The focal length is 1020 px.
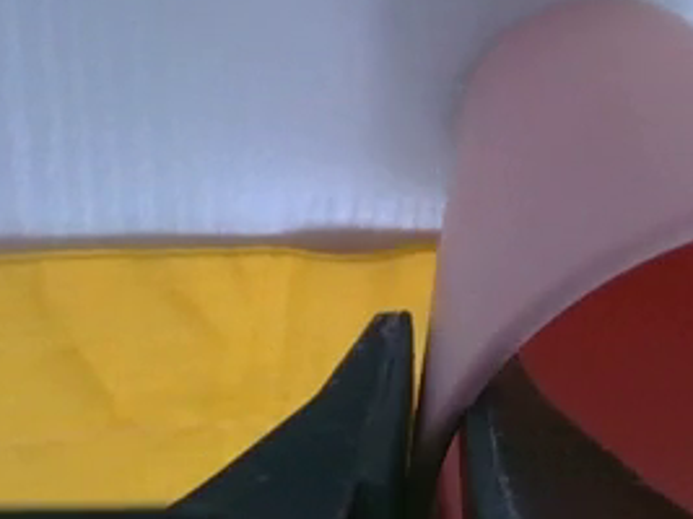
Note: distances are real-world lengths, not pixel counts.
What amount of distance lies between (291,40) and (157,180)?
0.129 feet

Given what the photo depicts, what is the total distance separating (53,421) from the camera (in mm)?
222

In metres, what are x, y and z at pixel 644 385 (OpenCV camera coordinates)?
(0.056, 0.024, 0.188)

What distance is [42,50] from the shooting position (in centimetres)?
19.3

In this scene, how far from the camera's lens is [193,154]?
208mm

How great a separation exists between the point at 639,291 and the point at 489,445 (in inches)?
4.70

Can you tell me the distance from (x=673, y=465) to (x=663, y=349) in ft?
0.096

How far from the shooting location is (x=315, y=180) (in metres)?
0.218

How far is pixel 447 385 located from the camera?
10.9 cm

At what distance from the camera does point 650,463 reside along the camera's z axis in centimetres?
17.3

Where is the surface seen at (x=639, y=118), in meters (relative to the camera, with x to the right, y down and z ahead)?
(0.041, -0.020, 0.139)

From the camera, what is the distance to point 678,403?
183 mm

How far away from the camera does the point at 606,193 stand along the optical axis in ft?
0.388

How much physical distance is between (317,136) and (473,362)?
11.5 cm

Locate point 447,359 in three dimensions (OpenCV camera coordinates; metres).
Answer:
(0.012, 0.011, 0.114)

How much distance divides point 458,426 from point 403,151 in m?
0.121

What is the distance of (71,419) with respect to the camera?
0.733 ft

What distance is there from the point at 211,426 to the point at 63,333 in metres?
0.040
